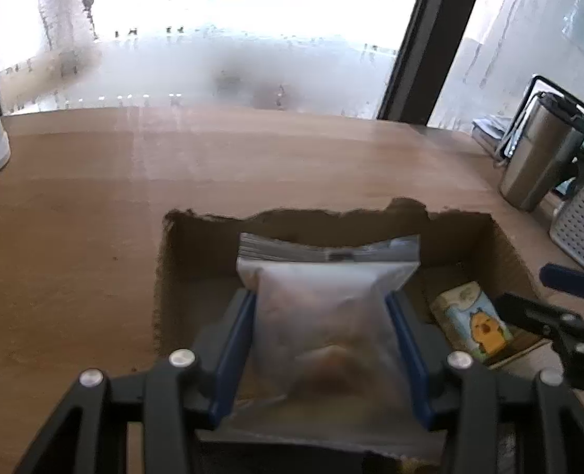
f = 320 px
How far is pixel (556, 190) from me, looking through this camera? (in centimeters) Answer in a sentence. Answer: From the lens, pixel (556, 190) is about 37.7 cm away.
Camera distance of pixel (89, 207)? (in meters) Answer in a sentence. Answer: In this image, the depth of pixel (89, 207) is roughly 0.261 m.
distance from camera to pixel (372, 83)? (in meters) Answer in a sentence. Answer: Pixel (372, 83) sits 0.496 m from the camera.
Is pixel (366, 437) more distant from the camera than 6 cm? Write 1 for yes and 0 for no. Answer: 1
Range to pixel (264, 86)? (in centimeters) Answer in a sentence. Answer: From the viewpoint of this photo, pixel (264, 86) is 47.1 cm away.
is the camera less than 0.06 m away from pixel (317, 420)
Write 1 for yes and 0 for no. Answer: 0
